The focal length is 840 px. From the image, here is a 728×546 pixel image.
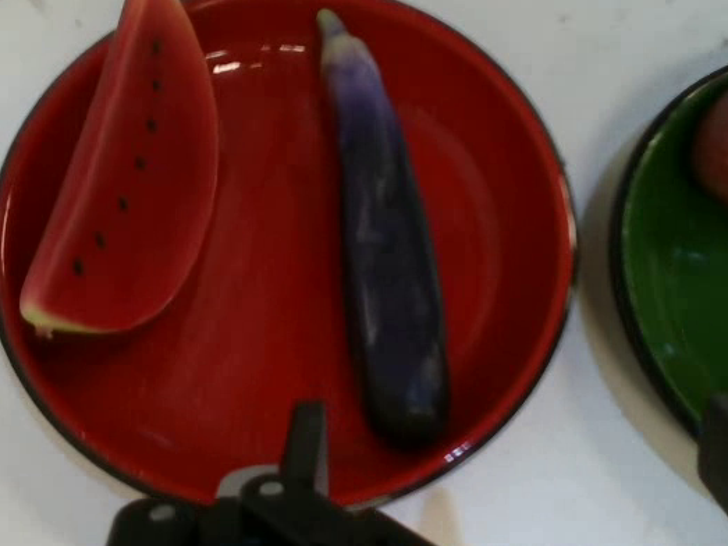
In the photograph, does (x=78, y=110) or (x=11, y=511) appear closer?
(x=11, y=511)

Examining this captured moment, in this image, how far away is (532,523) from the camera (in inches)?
13.49

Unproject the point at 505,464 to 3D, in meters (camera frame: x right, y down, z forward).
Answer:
(0.059, 0.080, 0.351)

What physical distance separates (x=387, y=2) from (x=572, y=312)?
0.17 meters

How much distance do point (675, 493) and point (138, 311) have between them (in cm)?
22.9

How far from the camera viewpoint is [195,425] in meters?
0.35

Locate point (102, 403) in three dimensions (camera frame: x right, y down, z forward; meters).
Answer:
(-0.108, 0.054, 0.346)

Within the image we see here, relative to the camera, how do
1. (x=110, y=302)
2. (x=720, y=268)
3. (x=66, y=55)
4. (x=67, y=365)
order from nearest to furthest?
(x=110, y=302)
(x=67, y=365)
(x=720, y=268)
(x=66, y=55)

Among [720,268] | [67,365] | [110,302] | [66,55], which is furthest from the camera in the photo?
[66,55]

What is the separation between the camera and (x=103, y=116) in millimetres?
319

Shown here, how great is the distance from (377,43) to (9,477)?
25.0 cm

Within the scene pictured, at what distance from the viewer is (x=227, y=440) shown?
1.143 ft

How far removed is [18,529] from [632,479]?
24.9 cm

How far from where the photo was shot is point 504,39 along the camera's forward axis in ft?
1.41

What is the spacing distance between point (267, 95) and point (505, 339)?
0.17 metres

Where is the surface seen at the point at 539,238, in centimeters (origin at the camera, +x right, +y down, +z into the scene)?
(7.5, -1.5, 36.3)

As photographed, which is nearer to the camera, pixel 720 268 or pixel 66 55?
pixel 720 268

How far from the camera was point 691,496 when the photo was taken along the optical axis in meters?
0.35

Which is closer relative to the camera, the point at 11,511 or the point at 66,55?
the point at 11,511

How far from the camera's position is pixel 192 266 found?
1.242 feet

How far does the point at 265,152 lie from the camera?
401mm

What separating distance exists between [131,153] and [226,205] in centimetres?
7.0

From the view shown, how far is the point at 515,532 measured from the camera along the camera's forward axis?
0.34 metres
